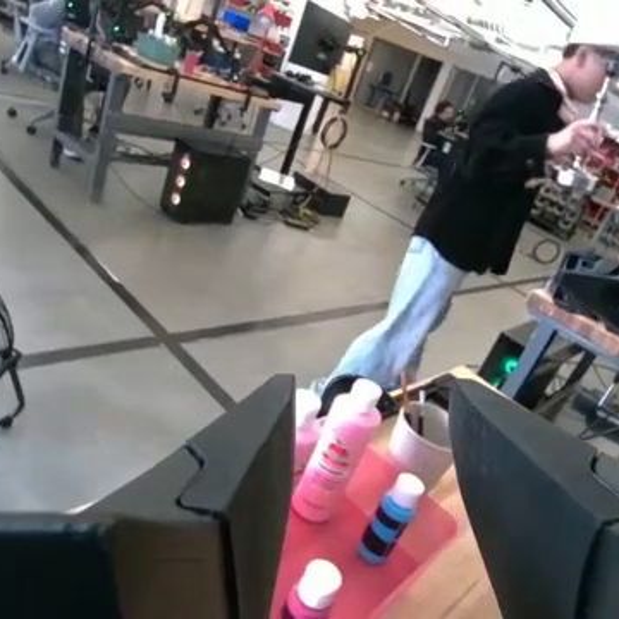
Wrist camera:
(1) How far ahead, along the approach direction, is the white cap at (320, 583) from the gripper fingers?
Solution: 212 millimeters
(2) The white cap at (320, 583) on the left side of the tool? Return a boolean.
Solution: True
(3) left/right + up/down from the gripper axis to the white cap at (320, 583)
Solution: Left by 12 millimeters, down by 263 millimeters
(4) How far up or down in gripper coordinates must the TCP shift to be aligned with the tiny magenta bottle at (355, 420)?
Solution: Down by 220 millimeters
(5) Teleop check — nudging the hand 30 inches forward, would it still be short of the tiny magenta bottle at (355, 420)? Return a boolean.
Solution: False
